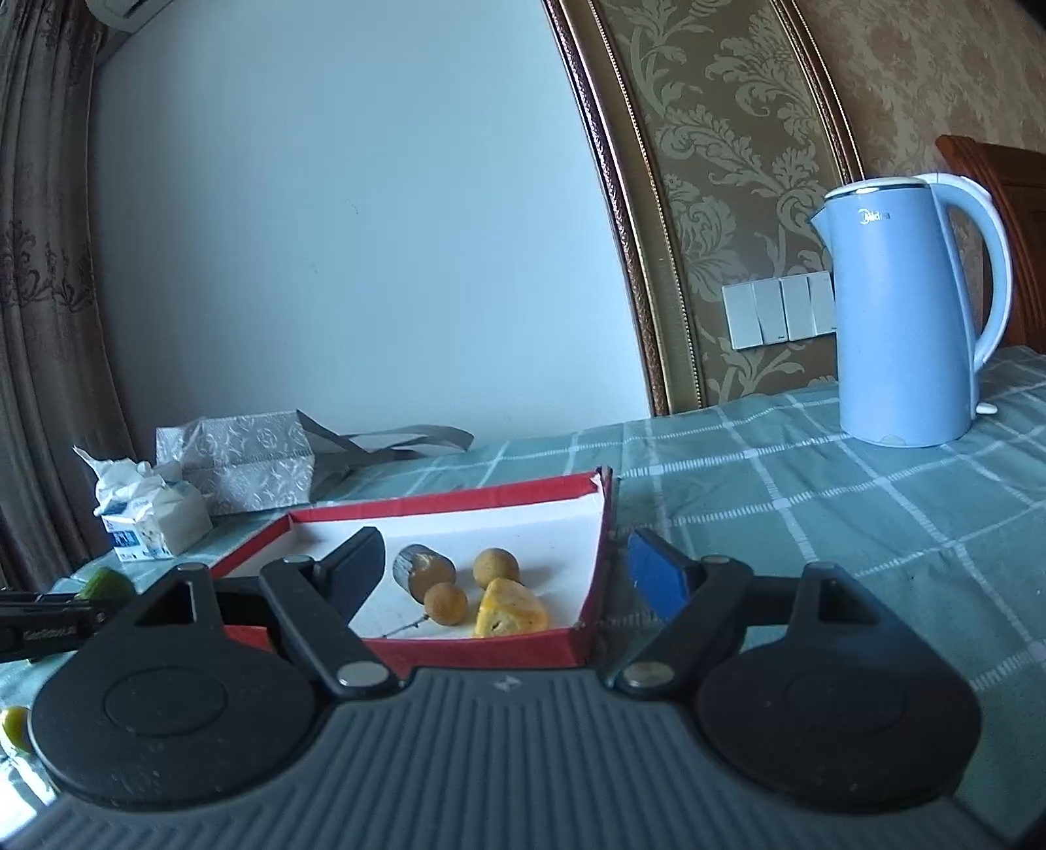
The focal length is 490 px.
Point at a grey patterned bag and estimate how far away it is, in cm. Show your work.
Pixel: (259, 461)
Endpoints: (312, 419), (318, 497)
Span in the image = sqrt((318 - 312)^2 + (497 - 419)^2) = 78 px
Actual span ≈ 9.5 cm
Distance from the camera = focal length * actual span / span in the image = 490 * 9.5 / 78 = 59.7 cm
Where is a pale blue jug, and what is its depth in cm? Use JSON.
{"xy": [913, 355], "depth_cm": 30.2}
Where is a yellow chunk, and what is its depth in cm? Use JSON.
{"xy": [510, 609], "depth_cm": 23.5}
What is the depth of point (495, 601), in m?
0.239
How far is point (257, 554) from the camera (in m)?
0.399
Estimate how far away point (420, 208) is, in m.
0.755
